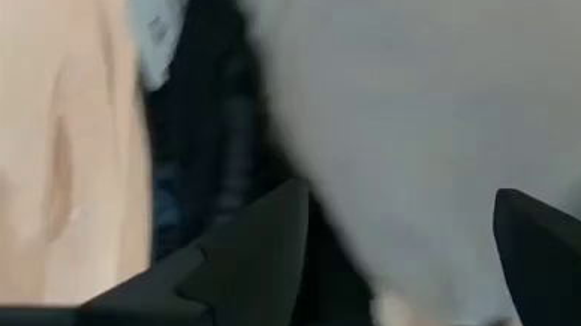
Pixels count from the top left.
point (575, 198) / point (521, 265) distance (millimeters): 150
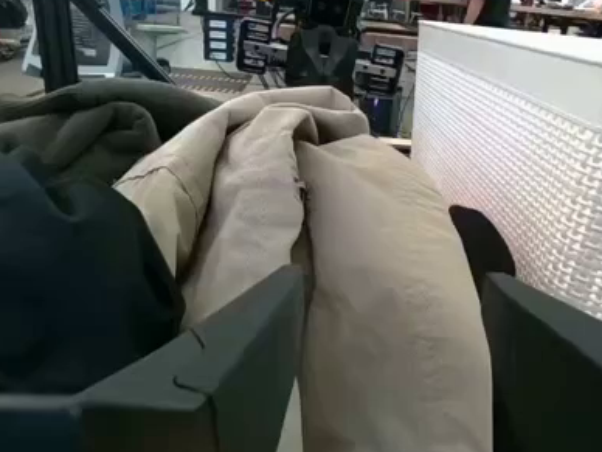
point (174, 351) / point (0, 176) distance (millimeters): 113
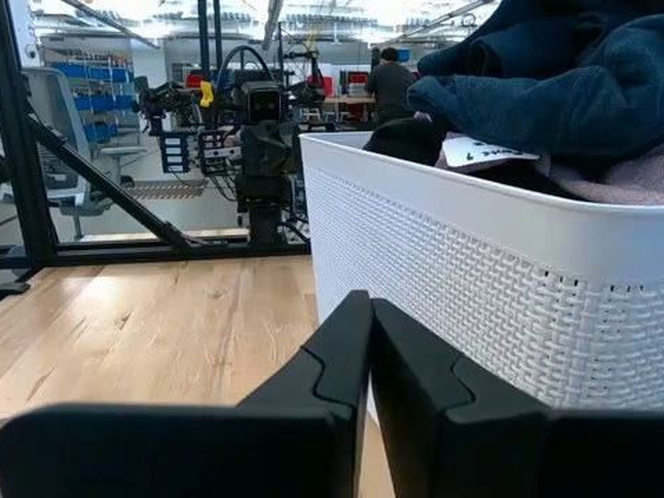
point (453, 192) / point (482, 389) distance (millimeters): 146
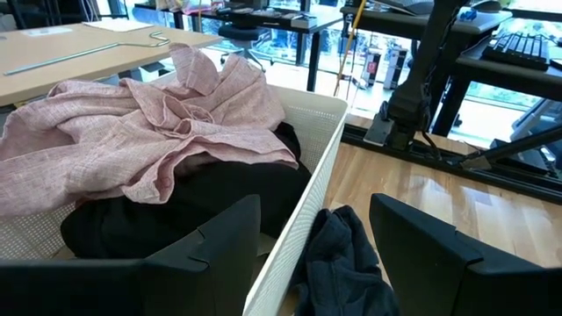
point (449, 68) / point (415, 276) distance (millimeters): 1070
